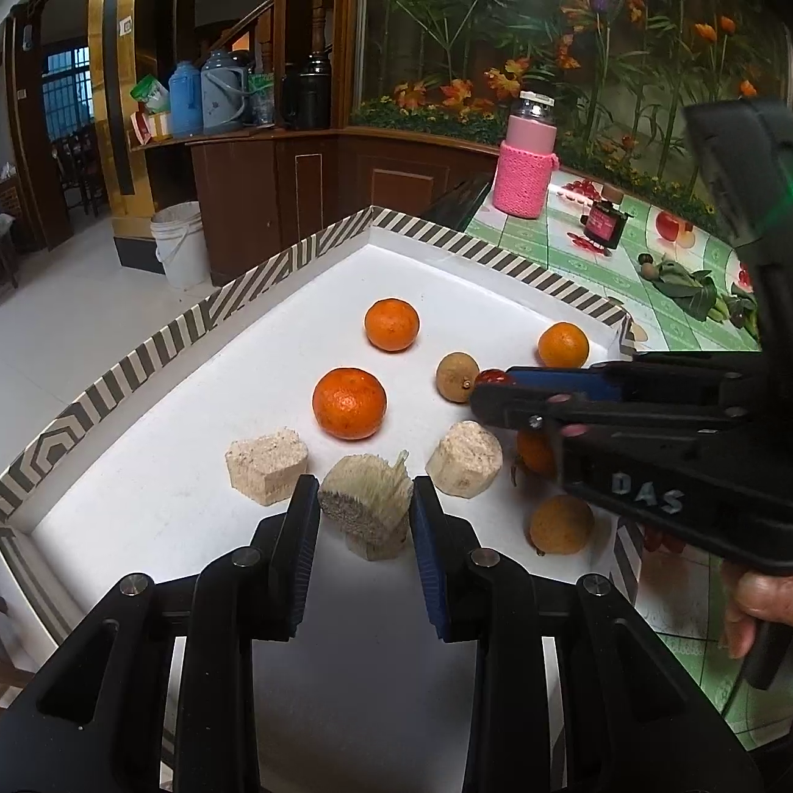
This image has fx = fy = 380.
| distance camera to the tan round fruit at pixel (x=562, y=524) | 0.13 metres |
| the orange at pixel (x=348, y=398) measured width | 0.03 metres |
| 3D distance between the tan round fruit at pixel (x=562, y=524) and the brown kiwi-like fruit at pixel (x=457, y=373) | 0.09 metres |
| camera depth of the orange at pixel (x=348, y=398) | 0.16 metres |
